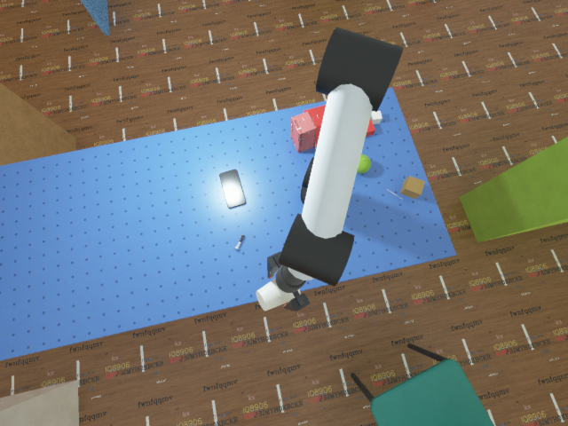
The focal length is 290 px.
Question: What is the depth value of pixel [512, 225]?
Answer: 156.8 centimetres

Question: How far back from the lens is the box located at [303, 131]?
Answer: 98.4 centimetres

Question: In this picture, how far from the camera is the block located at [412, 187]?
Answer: 101.8 centimetres

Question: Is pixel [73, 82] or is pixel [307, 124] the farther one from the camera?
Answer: Pixel [73, 82]

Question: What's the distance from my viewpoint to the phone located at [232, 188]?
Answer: 106.9 centimetres

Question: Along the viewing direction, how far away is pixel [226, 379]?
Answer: 167.6 centimetres

